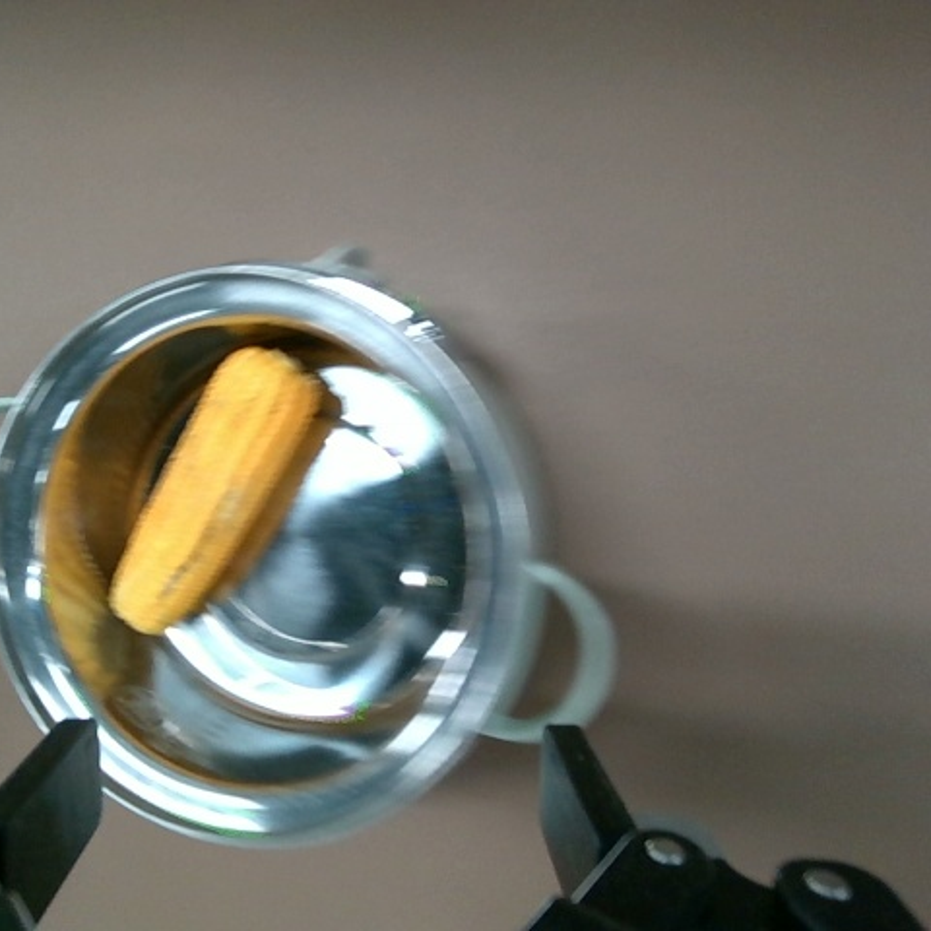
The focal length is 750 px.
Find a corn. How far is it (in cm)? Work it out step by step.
Location: (220, 487)
Endpoints: (150, 635), (291, 359)
Apparent size = sqrt((291 - 150)**2 + (635 - 359)**2) = 310 px
Real size ~ 14.8 cm
Depth = focal length * real size / apparent size = 750 * 14.8 / 310 = 35.8 cm
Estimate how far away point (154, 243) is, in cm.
46.3
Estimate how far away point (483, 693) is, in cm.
28.6
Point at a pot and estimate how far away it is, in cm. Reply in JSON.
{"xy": [260, 553], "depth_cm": 38.9}
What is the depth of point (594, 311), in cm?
39.9
